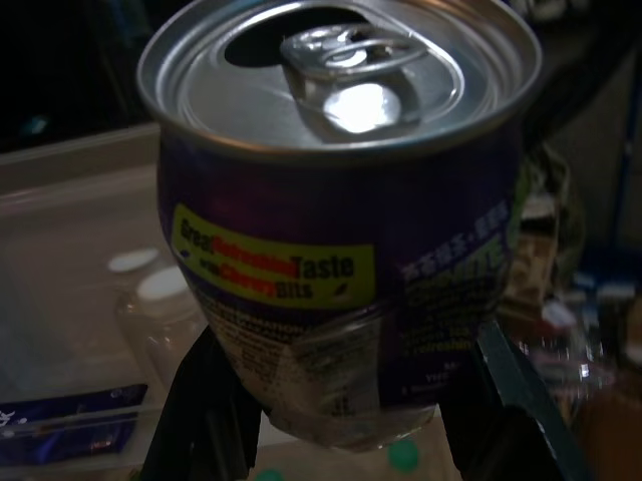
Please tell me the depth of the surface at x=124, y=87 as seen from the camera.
0.522 meters
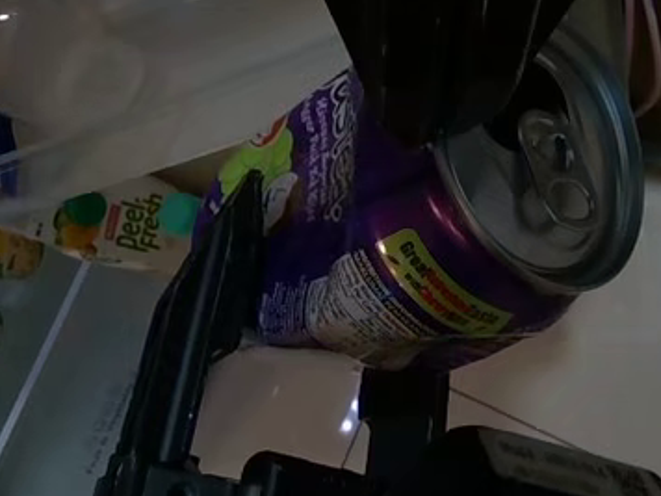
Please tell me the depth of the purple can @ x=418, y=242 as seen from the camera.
0.108 meters
